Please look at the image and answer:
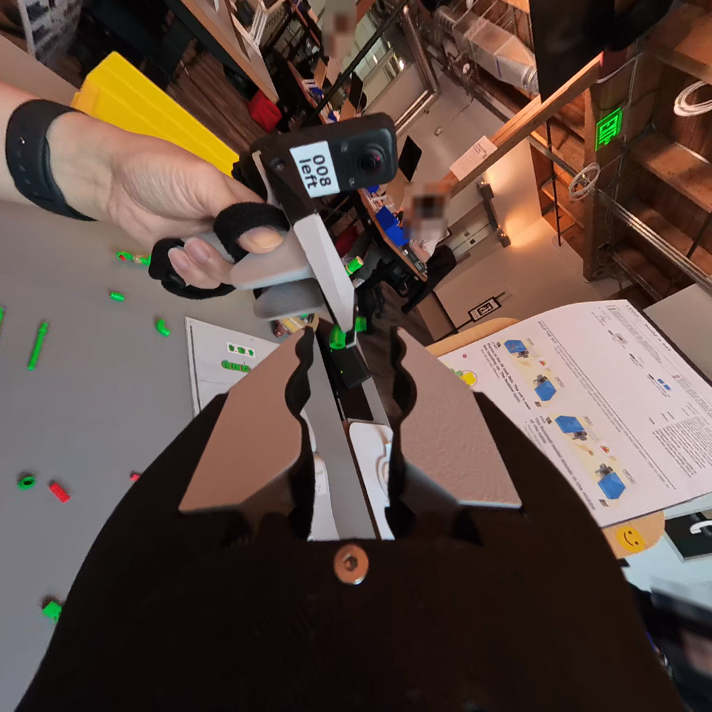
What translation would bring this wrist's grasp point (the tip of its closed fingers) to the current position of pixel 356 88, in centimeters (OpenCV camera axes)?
(1.1, -260.2, 276.3)

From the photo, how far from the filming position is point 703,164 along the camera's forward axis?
10.003 ft

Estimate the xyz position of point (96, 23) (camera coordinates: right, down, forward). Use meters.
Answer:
(-1.132, -1.451, 1.302)

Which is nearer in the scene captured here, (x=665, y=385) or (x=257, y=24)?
(x=665, y=385)

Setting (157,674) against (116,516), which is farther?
(116,516)

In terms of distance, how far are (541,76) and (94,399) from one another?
3.884 meters

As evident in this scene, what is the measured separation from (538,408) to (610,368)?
116mm

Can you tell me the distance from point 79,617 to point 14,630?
23.6cm

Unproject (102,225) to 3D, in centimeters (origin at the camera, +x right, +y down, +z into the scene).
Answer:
(-31.5, -16.2, 37.1)

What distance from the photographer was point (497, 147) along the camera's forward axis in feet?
10.099

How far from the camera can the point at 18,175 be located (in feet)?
0.589

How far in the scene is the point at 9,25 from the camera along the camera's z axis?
130.1cm

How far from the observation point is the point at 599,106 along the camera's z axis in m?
3.019

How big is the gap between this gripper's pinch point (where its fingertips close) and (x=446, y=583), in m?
0.118

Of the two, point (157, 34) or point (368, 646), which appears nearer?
point (368, 646)

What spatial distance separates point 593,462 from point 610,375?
0.423 feet

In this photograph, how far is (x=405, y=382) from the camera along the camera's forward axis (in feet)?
0.330

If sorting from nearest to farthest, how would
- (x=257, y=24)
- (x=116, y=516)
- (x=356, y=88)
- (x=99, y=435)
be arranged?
(x=116, y=516) < (x=99, y=435) < (x=257, y=24) < (x=356, y=88)

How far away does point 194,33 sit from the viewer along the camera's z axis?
116.0cm

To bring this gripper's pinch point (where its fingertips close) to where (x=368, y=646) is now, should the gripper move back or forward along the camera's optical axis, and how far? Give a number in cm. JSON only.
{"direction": "back", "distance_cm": 11.2}

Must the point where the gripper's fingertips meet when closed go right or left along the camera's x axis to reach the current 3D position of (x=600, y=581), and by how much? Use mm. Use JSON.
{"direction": "right", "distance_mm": 44}

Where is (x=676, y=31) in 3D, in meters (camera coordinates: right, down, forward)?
(2.574, -2.607, 2.398)

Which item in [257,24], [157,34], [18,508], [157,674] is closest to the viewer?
[157,674]

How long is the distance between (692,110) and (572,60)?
3.338 feet

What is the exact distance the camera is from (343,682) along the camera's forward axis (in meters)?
0.039

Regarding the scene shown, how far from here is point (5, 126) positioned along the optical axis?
171 millimetres

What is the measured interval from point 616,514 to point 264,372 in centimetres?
45.6
